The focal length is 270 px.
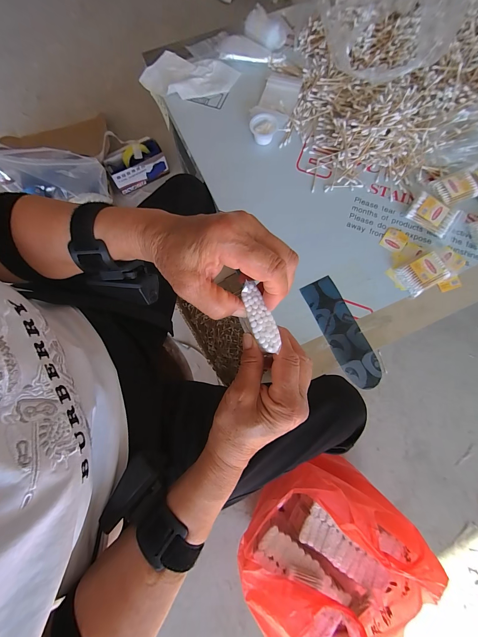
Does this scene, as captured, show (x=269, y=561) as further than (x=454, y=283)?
Yes

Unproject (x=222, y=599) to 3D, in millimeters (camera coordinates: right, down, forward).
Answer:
(-45, 754, 711)

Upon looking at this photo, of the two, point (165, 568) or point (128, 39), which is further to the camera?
point (128, 39)

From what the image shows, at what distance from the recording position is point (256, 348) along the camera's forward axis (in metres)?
0.24

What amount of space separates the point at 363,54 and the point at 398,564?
0.91 meters

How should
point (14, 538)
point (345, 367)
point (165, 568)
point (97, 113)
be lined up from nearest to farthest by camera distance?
point (14, 538)
point (165, 568)
point (345, 367)
point (97, 113)

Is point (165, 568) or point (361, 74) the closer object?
point (165, 568)

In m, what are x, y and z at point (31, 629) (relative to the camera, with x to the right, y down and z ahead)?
(-0.100, 0.150, 0.128)

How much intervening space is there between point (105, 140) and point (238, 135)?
0.73m

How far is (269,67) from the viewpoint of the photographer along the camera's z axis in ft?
1.88

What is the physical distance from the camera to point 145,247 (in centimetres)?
21.3

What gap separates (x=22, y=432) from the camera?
0.15m

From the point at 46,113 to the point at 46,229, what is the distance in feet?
4.47

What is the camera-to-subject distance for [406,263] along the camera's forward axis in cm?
45.7

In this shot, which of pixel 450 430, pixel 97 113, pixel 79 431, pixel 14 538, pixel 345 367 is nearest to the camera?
pixel 14 538

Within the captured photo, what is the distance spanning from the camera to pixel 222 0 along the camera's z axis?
1.27 metres

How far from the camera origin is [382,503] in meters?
0.55

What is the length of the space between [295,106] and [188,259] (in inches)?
21.44

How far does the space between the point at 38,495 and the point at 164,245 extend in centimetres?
16.7

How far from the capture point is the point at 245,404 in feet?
0.72

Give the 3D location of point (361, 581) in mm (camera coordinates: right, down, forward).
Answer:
(254, 544, 549)

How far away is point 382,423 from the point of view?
838 mm

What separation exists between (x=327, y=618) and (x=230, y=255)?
2.468 ft
